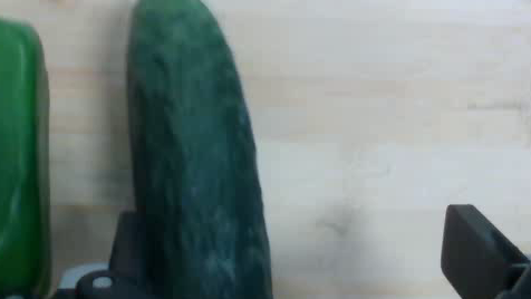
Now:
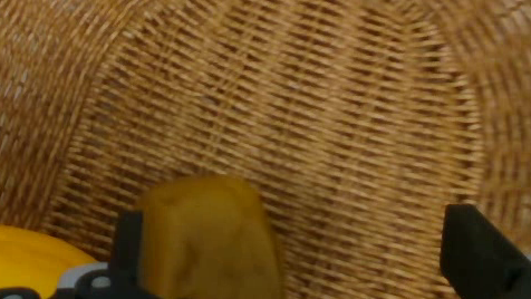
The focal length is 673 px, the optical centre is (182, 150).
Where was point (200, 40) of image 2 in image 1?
out of view
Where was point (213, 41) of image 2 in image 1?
out of view
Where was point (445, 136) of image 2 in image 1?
out of view
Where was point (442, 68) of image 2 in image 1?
out of view
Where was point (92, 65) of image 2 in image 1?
out of view
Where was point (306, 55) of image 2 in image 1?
out of view
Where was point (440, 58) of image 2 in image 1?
out of view
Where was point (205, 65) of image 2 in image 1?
out of view
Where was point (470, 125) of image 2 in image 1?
out of view
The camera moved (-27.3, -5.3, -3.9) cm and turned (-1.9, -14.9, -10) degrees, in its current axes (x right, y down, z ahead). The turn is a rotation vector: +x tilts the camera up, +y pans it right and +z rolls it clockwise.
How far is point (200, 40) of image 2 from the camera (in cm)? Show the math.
Match in image 1: out of view, so can't triangulate
Estimated depth: about 31.4 cm
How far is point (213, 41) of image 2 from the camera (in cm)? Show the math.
Match in image 1: out of view, so can't triangulate
Estimated depth: about 31.3 cm
